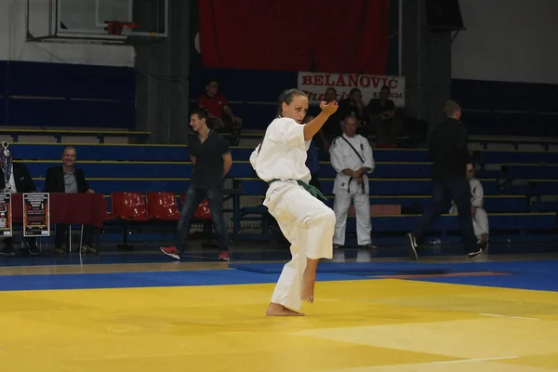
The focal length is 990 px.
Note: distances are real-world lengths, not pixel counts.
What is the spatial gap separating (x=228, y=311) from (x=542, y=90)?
680 inches

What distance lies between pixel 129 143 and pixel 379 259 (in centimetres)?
730

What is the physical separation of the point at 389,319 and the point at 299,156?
1.26m

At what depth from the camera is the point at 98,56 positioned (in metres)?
19.0

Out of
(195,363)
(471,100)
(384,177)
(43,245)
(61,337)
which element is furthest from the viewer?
(471,100)

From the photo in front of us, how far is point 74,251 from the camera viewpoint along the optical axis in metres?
14.0

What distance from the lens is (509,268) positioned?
11.3m

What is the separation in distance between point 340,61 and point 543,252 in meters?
7.49

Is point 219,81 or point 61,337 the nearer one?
point 61,337

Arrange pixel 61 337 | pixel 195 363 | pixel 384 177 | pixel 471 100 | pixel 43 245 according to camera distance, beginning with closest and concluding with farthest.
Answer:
pixel 195 363, pixel 61 337, pixel 43 245, pixel 384 177, pixel 471 100

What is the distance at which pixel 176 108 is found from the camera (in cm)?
1836

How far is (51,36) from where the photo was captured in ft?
56.1

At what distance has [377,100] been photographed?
19469 mm

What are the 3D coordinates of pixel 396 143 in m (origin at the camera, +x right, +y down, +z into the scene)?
(2.36, -0.85, 19.91)

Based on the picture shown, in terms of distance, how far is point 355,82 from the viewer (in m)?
20.6

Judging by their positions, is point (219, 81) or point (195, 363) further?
point (219, 81)

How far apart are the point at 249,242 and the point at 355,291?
8.22 m

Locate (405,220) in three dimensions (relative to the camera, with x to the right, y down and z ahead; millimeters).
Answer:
(2166, 595, 16953)

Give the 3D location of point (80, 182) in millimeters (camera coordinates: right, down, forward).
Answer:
(-2754, -45, 13781)

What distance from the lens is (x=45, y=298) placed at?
7832 millimetres

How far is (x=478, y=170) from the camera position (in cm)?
1947

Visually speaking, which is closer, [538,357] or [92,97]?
[538,357]

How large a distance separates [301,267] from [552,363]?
2.32 meters
